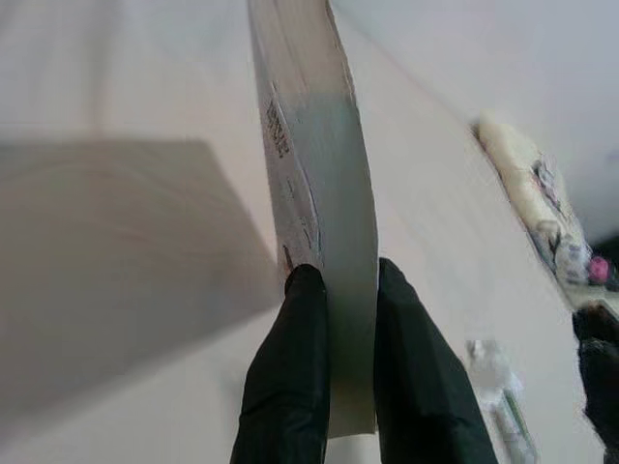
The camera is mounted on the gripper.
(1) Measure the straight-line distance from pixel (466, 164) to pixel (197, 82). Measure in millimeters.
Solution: That's roughly 619 millimeters.
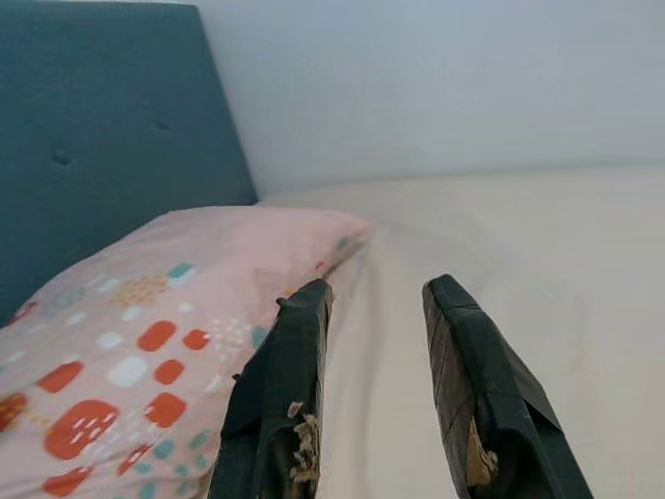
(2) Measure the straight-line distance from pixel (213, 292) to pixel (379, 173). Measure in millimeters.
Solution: That's roughly 570 millimeters.
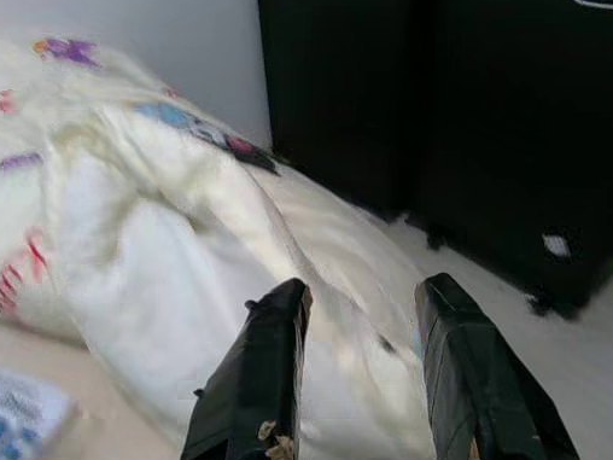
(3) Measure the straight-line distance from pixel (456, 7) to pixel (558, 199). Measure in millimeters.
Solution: That's roughly 392 millimeters.
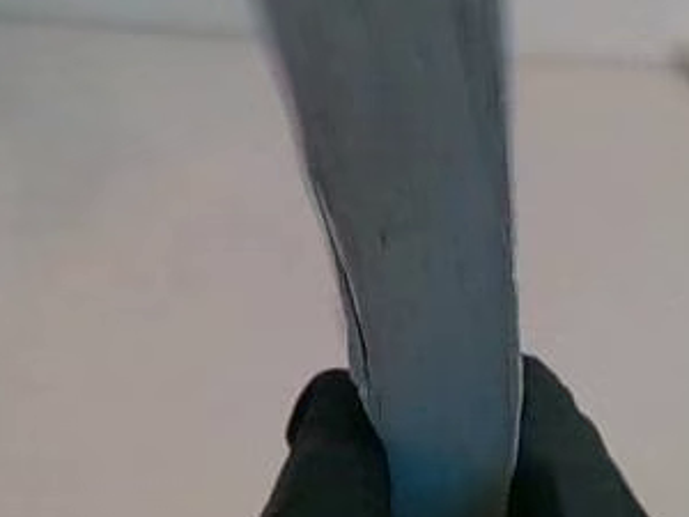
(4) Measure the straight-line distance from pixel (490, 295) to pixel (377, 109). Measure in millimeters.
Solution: That's roughly 16 millimeters.
